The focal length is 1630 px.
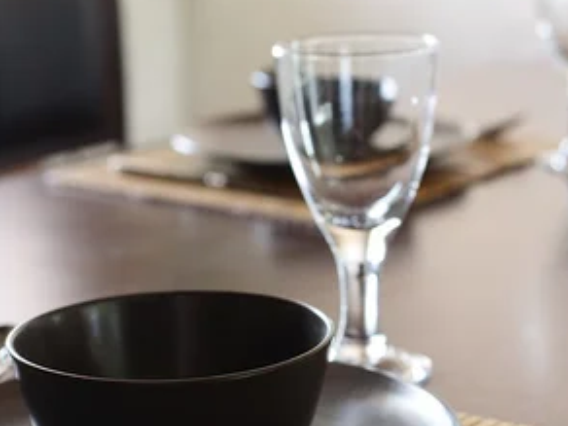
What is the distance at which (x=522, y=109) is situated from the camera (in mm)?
1689

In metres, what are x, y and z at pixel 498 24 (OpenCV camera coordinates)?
(0.44, -0.39, 3.33)

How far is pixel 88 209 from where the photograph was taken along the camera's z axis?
4.21 ft

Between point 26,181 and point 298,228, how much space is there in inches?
11.7

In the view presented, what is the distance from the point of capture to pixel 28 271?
1.09 metres

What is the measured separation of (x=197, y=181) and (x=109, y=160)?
5.2 inches

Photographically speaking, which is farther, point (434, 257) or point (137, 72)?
point (137, 72)

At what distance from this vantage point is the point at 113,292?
1.02 metres

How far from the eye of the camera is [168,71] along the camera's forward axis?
3803 millimetres

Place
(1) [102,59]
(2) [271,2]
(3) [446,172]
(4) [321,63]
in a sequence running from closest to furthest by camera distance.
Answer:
1. (4) [321,63]
2. (3) [446,172]
3. (1) [102,59]
4. (2) [271,2]

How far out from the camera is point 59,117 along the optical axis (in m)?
2.03

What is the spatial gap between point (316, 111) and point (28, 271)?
0.32 m

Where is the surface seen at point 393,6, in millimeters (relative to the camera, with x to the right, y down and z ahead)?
(233, -437, 3450)

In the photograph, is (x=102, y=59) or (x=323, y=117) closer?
(x=323, y=117)

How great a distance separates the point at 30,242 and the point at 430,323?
34cm

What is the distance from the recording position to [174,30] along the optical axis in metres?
3.80

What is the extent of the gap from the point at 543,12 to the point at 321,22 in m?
2.16

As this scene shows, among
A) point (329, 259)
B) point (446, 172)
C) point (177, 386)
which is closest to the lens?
point (177, 386)

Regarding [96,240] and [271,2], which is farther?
[271,2]

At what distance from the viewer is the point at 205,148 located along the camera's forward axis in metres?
1.34

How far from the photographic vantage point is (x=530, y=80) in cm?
188

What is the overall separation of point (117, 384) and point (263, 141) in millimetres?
829

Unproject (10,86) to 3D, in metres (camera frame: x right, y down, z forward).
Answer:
(-0.32, -0.15, 1.94)
